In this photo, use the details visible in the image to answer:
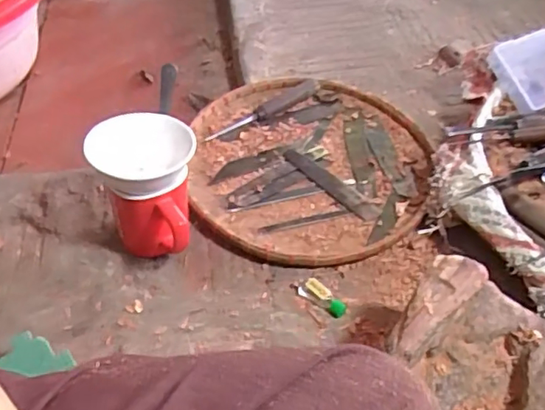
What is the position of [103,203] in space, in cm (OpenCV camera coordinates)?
(-19.0, -0.2, 63.1)

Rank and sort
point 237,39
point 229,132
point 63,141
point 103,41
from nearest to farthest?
point 229,132, point 63,141, point 237,39, point 103,41

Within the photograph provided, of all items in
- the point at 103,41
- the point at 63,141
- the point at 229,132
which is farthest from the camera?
the point at 103,41

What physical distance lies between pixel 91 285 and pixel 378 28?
0.59 m

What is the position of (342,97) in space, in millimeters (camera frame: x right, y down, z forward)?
(93, -143, 760)

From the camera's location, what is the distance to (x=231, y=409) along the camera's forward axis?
0.28 meters

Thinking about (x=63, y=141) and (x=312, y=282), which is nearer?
(x=312, y=282)

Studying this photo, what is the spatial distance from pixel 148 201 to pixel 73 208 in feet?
0.51

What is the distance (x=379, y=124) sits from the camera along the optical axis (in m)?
0.72

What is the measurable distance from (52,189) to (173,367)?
398 millimetres

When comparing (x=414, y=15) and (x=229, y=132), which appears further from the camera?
(x=414, y=15)

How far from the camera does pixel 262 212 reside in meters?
0.63

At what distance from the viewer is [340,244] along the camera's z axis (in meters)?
0.59

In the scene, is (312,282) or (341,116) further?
(341,116)

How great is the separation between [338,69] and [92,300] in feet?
1.62

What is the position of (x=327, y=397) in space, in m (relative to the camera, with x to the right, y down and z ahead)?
(0.029, 0.100, 0.291)

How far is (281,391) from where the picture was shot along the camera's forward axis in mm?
290

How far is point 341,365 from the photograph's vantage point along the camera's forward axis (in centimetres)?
31.0

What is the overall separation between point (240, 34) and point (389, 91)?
27.5 cm

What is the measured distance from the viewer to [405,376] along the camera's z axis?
1.017ft

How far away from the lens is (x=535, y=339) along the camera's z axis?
43.2cm

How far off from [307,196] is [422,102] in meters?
0.24

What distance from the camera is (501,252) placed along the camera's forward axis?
50.4 cm
